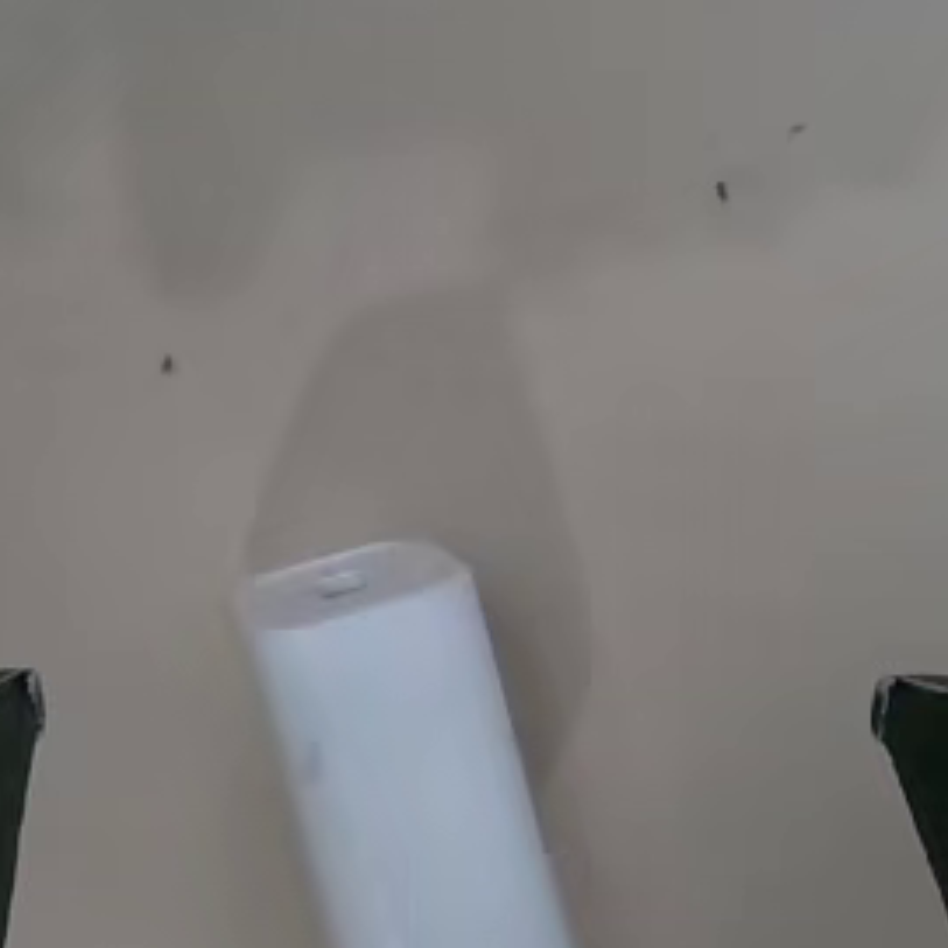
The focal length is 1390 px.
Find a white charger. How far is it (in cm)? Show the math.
Pixel: (404, 802)
Opposite edges: (310, 866), (532, 804)
Apparent size = sqrt((532 - 310)^2 + (866 - 804)^2) = 230 px
Real size ≈ 2.6 cm
Distance from the camera = focal length * real size / apparent size = 1390 * 2.6 / 230 = 15.7 cm
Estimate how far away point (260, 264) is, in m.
0.154
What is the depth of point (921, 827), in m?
0.100
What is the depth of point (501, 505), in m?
0.162
